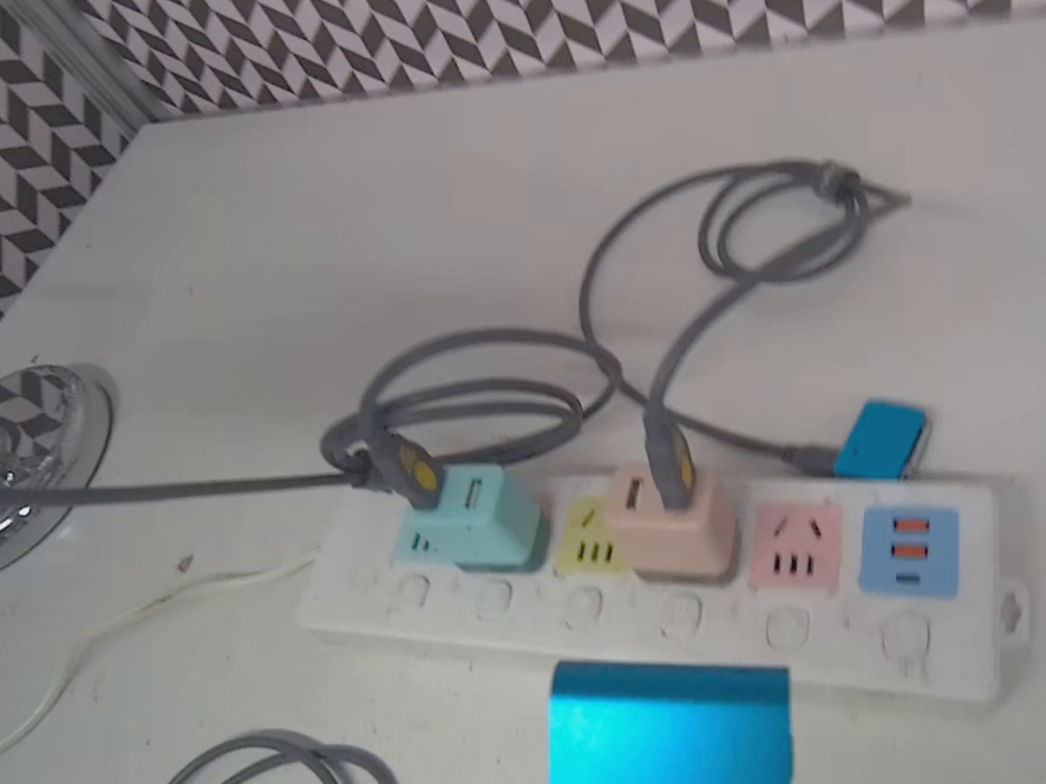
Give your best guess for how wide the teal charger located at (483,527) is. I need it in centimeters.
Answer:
The real width of the teal charger located at (483,527) is roughly 5.6cm.
